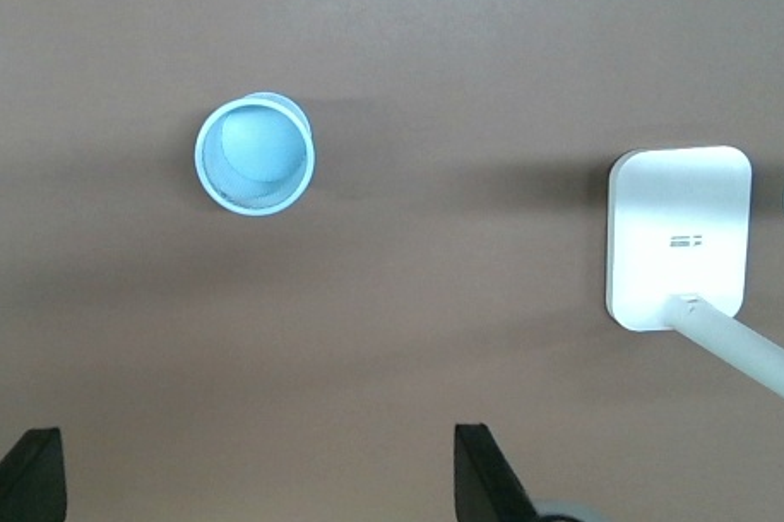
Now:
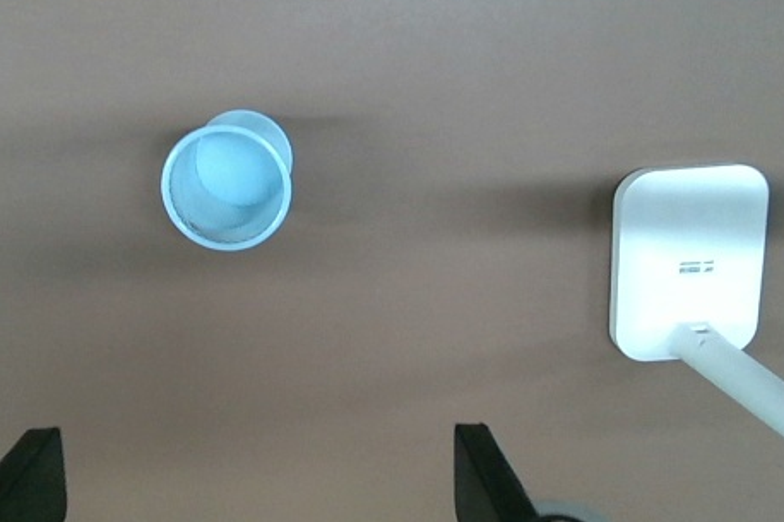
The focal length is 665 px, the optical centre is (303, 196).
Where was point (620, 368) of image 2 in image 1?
[618, 338]
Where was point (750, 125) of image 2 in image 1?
[734, 110]
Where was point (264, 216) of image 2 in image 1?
[288, 184]
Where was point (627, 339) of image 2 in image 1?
[622, 310]
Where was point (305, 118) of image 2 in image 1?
[324, 100]
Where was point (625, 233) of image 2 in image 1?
[620, 209]
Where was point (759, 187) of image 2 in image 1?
[742, 167]
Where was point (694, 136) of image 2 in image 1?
[682, 119]
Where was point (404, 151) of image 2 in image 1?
[415, 131]
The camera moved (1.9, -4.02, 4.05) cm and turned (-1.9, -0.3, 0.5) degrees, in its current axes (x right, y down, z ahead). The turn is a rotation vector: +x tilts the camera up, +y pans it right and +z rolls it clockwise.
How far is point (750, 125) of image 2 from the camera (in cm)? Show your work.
Same point in image 1: (734, 110)
Lens distortion: small
Without the rotation = (734, 110) rotated by (1.9, 0.3, -0.5) degrees = (740, 83)
Disparity in y = 83 − 125 = -42 px
Pixels from centre = 83 − 196 = -113 px
Depth = (focal length × move down − pixels from centre × move ahead) / disparity = (665 × (-4.02) − (-113) × 4.05) / (-42) = (-2673.3 − (-457.65)) / (-42) = -2215.65 / (-42) = 52.8 cm
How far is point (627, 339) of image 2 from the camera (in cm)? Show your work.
Same point in image 1: (622, 310)
Lens distortion: small
Without the rotation = (622, 310) rotated by (1.9, 0.3, -0.5) degrees = (626, 285)
Disparity in y = 285 − 339 = -54 px
Pixels from centre = 285 − 196 = 89 px
Depth = (focal length × move down − pixels from centre × move ahead) / disparity = (665 × (-4.02) − 89 × 4.05) / (-54) = (-2673.3 − 360.45) / (-54) = -3033.75 / (-54) = 56.2 cm
